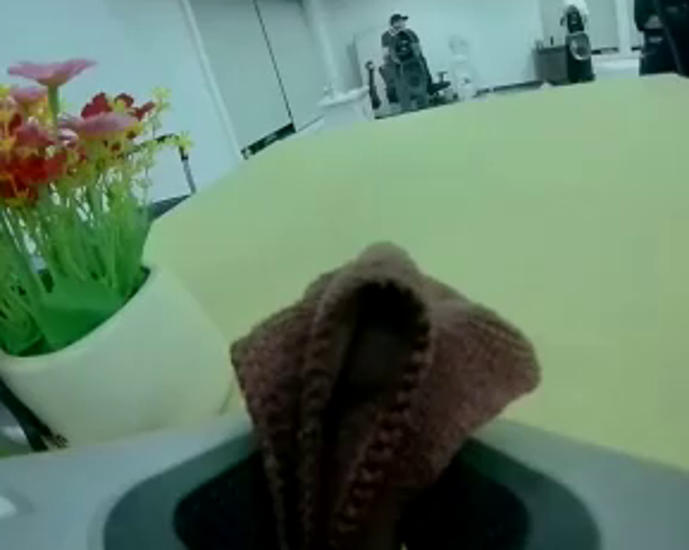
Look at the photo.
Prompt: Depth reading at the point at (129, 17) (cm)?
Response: 228 cm

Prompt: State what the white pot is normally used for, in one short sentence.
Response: It is used for holding plants or flowers.

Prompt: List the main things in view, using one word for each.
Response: cloth, flowers, pot, table, person, wall

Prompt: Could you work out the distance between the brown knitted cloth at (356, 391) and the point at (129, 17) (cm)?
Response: 354 cm

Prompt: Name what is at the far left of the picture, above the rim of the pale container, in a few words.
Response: pink, red and yellow flowers

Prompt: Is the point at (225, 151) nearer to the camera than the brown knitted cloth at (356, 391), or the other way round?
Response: The brown knitted cloth at (356, 391)

